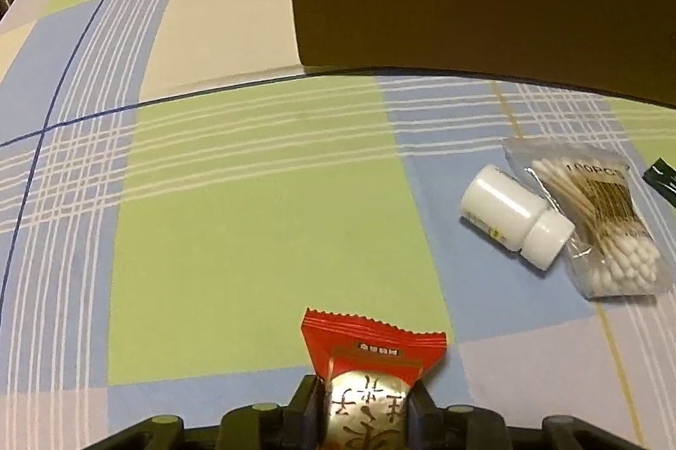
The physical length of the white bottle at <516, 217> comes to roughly 5 centimeters.
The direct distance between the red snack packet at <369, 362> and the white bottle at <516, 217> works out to 9 centimeters.
